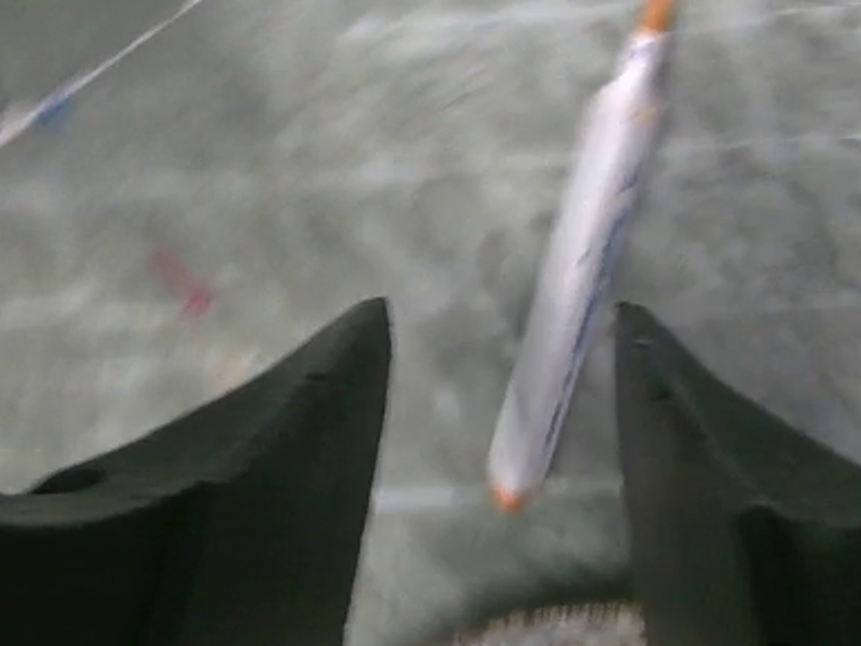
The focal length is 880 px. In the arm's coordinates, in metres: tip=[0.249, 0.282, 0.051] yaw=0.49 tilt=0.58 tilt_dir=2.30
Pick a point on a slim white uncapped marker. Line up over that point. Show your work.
Slim white uncapped marker: at (580, 242)
Going straight down, the gripper lands at: (529, 255)
Offset right in the image ≈ 0.010 m
Offset up in the image ≈ 0.005 m
Image right, in the arm's axes = (cos(yaw), sin(yaw)) = (cos(0.49), sin(0.49)) = (0.882, 0.471)
Image up, in the arm's axes = (-sin(yaw), cos(yaw)) = (-0.471, 0.882)
Move = offset right × image right + offset up × image up = 0.010 × (0.882, 0.471) + 0.005 × (-0.471, 0.882) = (0.006, 0.009) m
New position = tip + move = (0.249, 0.282) + (0.006, 0.009) = (0.255, 0.291) m
Distance to move = √(0.006² + 0.009²) = 0.011 m
Already lined up (within 0.02 m)? 0.011 < 0.02, so yes
